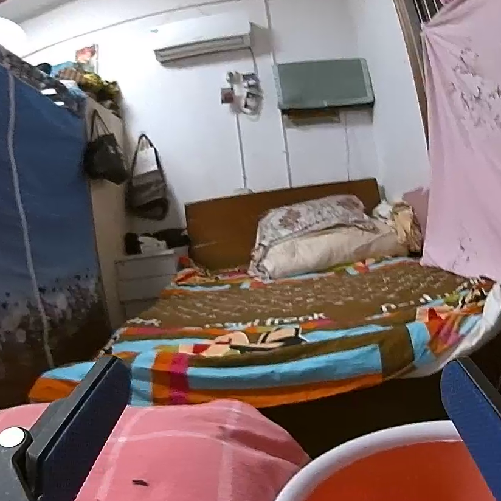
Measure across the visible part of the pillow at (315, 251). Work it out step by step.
Real span ≈ 82.8 cm
Edge pixels: (262, 261), (397, 236)
Span in the image = √((397 − 262)² + (261 − 236)²) = 137 px
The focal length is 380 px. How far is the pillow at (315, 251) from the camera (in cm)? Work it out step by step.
Depth = focal length × real span / span in the image = 380 × 82.8 / 137 = 229.7 cm
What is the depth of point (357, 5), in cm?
249.7
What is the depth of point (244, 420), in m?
0.389
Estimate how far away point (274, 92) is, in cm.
273.0
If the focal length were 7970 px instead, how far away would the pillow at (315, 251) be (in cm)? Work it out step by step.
Depth = focal length × real span / span in the image = 7970 × 82.8 / 137 = 4816.9 cm
